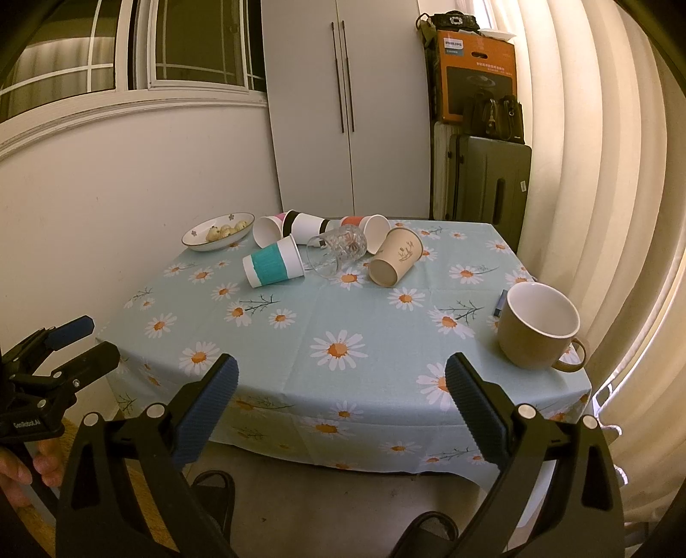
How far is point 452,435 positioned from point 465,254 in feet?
1.122

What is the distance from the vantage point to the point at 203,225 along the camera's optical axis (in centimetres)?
68.3

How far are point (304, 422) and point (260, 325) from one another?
0.488 feet

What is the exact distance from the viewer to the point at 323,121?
55.49 inches

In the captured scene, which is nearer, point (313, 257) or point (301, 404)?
point (301, 404)

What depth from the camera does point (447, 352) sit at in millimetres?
286

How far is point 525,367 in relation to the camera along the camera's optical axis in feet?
0.767

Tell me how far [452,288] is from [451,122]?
1.163 metres

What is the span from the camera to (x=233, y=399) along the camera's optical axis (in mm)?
287

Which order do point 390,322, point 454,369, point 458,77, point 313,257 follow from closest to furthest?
point 454,369, point 390,322, point 313,257, point 458,77

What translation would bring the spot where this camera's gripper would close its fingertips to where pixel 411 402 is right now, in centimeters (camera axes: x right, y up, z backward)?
(7.1, -8.0, -10.9)

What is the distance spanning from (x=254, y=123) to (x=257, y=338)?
4.911 ft

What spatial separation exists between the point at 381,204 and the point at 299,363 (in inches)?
60.35

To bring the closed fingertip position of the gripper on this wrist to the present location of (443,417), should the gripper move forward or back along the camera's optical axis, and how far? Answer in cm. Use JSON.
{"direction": "forward", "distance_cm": 10.1}

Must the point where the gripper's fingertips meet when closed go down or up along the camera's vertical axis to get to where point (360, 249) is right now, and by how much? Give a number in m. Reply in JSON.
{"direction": "up", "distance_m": 0.099}

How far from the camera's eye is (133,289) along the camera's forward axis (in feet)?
2.227

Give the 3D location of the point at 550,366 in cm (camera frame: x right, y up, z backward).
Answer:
(25.6, -9.9, -23.3)

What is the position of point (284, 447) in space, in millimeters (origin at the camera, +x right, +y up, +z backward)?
(-87, -256, -355)

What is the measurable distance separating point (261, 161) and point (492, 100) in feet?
4.433

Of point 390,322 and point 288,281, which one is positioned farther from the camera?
point 288,281

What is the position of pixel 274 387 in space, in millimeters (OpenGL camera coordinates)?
(-72, -112, -267)

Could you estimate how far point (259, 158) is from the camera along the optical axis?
4.757ft

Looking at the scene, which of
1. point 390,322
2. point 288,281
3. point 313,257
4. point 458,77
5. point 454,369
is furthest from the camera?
point 458,77

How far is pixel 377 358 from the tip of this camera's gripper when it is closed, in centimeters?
17.4

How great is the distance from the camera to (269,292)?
42.3cm

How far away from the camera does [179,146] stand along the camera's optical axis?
80.4cm

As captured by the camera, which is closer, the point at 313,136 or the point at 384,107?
the point at 384,107
